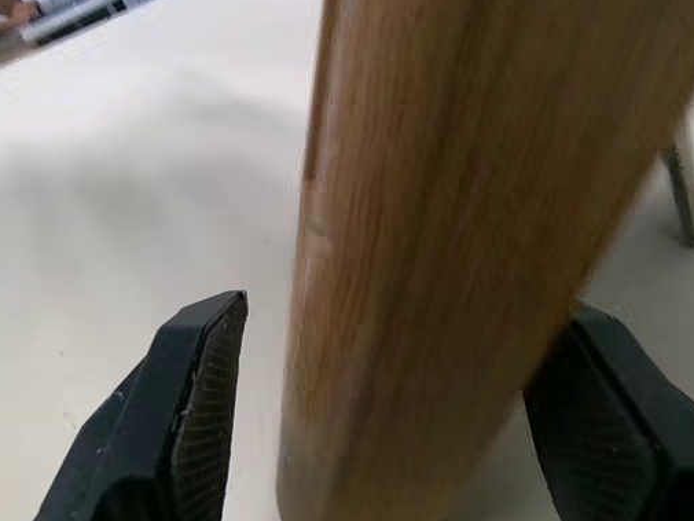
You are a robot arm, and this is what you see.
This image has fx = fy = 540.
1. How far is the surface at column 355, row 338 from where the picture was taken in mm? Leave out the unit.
67
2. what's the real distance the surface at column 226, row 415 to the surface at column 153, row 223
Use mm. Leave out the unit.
149
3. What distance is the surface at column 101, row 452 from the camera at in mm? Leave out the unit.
60
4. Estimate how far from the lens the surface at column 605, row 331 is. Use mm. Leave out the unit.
77
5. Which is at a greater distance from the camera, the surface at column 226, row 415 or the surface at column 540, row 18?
surface at column 226, row 415
